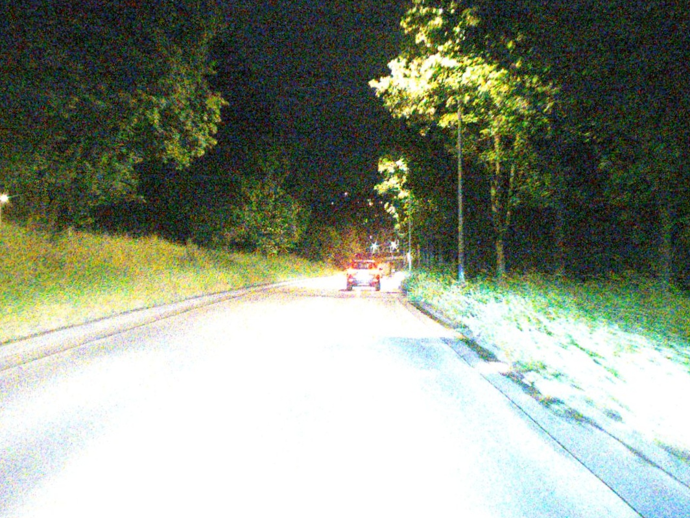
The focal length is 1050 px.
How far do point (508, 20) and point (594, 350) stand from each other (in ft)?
39.8

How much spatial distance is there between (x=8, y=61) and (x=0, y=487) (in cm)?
2020

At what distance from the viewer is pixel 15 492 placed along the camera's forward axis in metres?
6.79

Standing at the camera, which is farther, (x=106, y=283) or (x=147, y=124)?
(x=147, y=124)

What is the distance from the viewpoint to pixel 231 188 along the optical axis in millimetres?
59333

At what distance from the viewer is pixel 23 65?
982 inches

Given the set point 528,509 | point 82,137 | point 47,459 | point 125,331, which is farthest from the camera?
point 82,137

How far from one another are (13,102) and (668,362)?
19.3 metres

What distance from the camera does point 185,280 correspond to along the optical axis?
34.2 m

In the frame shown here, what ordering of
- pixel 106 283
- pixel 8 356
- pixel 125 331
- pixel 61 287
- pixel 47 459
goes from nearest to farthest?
1. pixel 47 459
2. pixel 8 356
3. pixel 61 287
4. pixel 125 331
5. pixel 106 283

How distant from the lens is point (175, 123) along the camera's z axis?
31.0m

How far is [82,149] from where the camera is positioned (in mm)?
29097

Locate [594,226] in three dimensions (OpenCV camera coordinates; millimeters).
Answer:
(10077, -1249, 42074)

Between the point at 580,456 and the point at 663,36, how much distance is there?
1122 centimetres

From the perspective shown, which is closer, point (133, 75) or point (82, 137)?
point (133, 75)

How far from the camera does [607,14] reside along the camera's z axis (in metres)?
19.2

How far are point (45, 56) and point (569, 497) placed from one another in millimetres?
21186

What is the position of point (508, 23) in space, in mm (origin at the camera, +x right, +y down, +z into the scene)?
(3476, -4754, 22132)

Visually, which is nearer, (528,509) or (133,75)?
(528,509)

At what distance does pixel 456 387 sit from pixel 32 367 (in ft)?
18.9

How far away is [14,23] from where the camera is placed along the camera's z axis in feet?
83.9

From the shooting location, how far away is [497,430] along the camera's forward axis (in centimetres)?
950

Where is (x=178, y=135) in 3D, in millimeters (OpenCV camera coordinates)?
(-4832, -3417, 30588)
